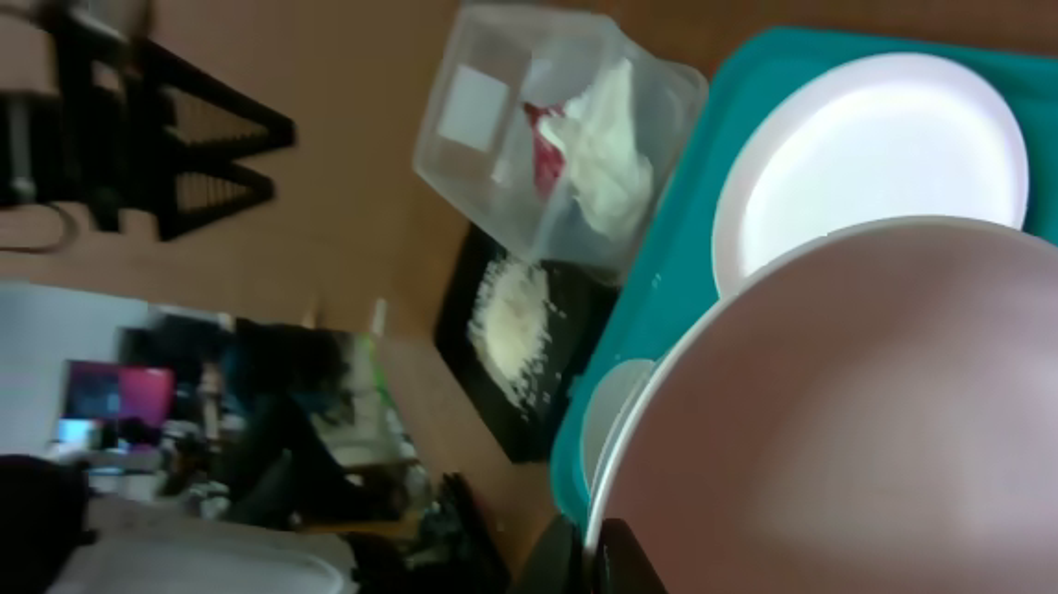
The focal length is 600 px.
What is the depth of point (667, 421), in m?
0.125
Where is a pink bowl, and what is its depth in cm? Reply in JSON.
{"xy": [892, 471], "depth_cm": 14.4}
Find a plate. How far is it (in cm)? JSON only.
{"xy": [889, 141], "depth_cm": 34.2}
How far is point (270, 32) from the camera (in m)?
0.778
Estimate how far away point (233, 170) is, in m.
0.398
